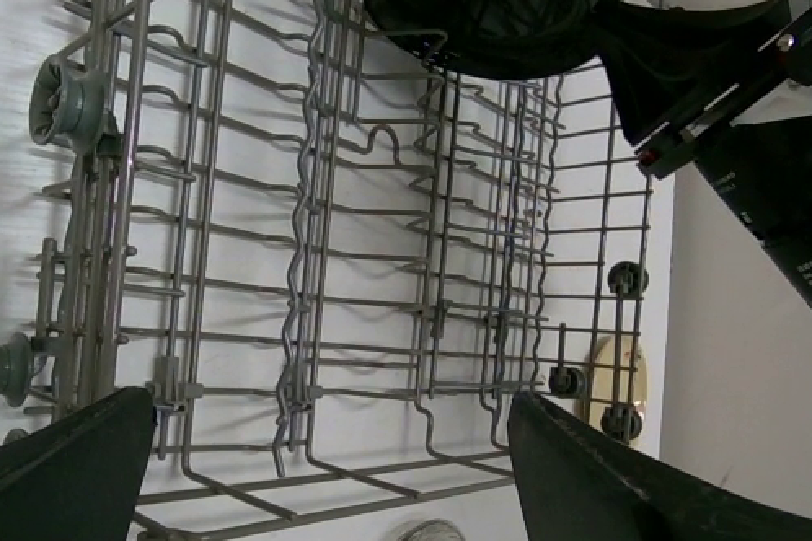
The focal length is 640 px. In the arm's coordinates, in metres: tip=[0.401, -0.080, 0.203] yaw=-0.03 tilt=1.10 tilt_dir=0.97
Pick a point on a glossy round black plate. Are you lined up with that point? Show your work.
Glossy round black plate: at (489, 7)
Spot straight below the gripper: (87, 366)
Offset right in the image ≈ 0.219 m
Offset up in the image ≈ 0.196 m
Image right, in the arm's axes = (cos(yaw), sin(yaw)) = (cos(-0.03), sin(-0.03)) = (1.000, -0.030)
Image up, in the arm's axes = (-sin(yaw), cos(yaw)) = (0.030, 1.000)
Move = offset right × image right + offset up × image up = 0.219 × (1.000, -0.030) + 0.196 × (0.030, 1.000) = (0.225, 0.189) m
Goal = tip + move = (0.401, -0.080) + (0.225, 0.189) = (0.626, 0.109) m
Length of the move = √(0.225² + 0.189²) = 0.294 m
Lined up (within 0.02 m)? 0.294 ≥ 0.02, so no
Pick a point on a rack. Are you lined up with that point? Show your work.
Rack: at (331, 243)
Spot straight below the gripper: (87, 366)
Offset right in the image ≈ 0.180 m
Offset up in the image ≈ 0.063 m
Image right, in the arm's axes = (cos(yaw), sin(yaw)) = (cos(-0.03), sin(-0.03)) = (1.000, -0.030)
Image up, in the arm's axes = (-sin(yaw), cos(yaw)) = (0.030, 1.000)
Move = offset right × image right + offset up × image up = 0.180 × (1.000, -0.030) + 0.063 × (0.030, 1.000) = (0.182, 0.058) m
Goal = tip + move = (0.401, -0.080) + (0.182, 0.058) = (0.583, -0.022) m
Length of the move = √(0.182² + 0.058²) = 0.191 m
Lined up (within 0.02 m)? 0.191 ≥ 0.02, so no
